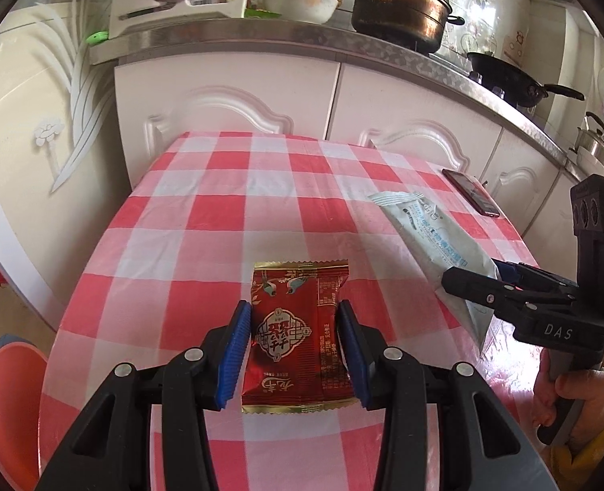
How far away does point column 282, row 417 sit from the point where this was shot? About 11.8 cm.
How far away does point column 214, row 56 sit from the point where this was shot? About 28.7 cm.
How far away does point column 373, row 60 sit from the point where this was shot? About 29.5 cm.
